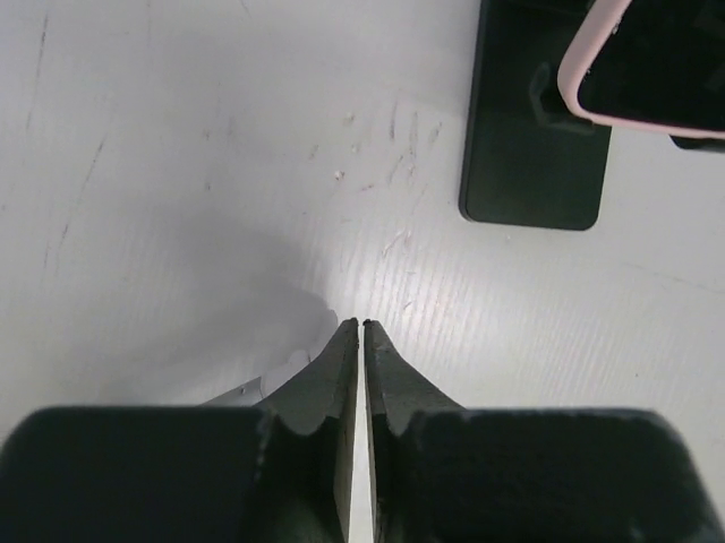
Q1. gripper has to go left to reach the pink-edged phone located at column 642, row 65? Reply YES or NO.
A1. NO.

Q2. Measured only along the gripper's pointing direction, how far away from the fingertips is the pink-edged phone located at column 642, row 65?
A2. Approximately 48 mm.

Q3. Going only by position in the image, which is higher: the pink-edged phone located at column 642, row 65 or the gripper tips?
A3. The pink-edged phone located at column 642, row 65.

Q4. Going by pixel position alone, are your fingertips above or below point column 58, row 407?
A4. Above.

